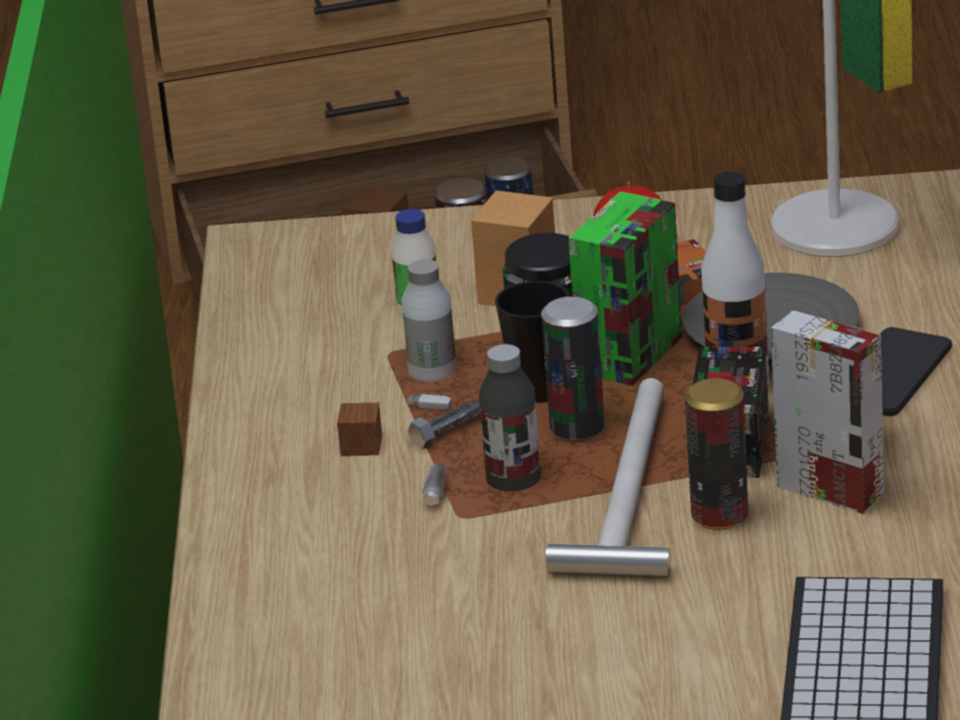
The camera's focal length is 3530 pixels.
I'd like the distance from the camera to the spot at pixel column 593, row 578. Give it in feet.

10.4

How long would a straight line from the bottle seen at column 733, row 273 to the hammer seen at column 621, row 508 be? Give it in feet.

0.9

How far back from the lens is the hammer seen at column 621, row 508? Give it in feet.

10.6

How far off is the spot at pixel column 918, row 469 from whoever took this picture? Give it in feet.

10.8

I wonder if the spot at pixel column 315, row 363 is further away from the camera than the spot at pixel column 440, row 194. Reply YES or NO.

NO

